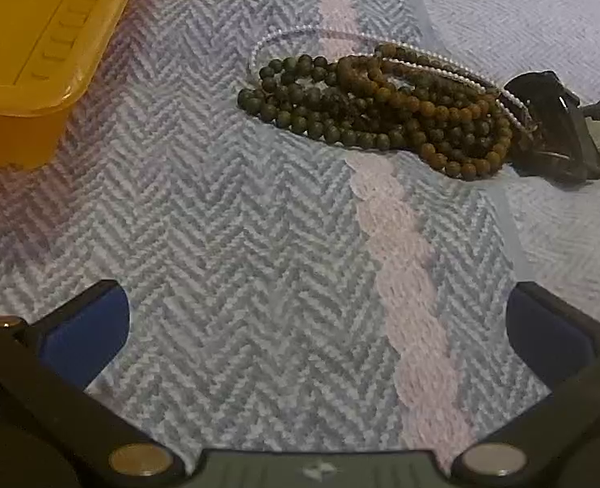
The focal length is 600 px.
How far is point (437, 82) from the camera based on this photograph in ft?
1.018

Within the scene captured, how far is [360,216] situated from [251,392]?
92 mm

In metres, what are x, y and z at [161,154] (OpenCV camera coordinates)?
(-0.062, -0.039, 0.262)

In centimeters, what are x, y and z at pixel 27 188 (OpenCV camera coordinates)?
(-11.4, -2.0, 23.4)

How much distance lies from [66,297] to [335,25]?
0.233 metres

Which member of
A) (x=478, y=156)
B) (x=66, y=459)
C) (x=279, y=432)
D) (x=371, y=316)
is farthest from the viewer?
(x=478, y=156)

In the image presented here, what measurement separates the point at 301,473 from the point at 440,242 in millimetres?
190

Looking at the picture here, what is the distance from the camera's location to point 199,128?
275 mm

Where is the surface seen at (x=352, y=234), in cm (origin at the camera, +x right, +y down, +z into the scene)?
(2.1, -0.4, 24.2)

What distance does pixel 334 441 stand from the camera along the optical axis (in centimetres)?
18.5

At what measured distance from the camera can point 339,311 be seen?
216mm

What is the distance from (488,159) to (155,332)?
0.182 metres

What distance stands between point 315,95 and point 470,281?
0.436ft

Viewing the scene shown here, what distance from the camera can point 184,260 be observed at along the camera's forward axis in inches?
8.84

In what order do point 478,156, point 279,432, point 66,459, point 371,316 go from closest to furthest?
point 66,459 < point 279,432 < point 371,316 < point 478,156

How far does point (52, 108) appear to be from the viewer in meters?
0.190

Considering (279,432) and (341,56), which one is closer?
(279,432)

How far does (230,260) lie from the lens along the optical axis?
228 millimetres

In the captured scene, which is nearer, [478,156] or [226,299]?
[226,299]

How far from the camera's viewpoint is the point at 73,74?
0.649 ft

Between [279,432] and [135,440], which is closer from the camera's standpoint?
[135,440]

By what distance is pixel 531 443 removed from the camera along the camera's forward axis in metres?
0.066

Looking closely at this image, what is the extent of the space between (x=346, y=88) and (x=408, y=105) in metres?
0.037
